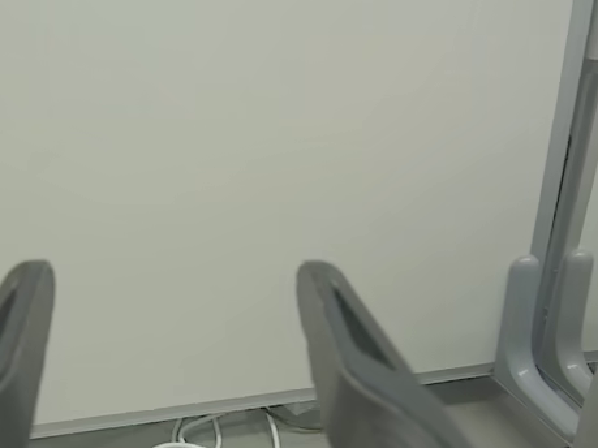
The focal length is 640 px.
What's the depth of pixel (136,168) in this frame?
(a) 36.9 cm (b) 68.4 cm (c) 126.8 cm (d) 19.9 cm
(b) 68.4 cm
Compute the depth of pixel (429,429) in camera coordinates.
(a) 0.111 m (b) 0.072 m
(b) 0.072 m
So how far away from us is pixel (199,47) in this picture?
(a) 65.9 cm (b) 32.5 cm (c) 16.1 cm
(a) 65.9 cm
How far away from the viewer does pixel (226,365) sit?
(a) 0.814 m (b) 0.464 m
(a) 0.814 m
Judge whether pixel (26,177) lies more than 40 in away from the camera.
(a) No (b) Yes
(a) No
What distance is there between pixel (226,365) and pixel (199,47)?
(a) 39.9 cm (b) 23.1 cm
(a) 39.9 cm
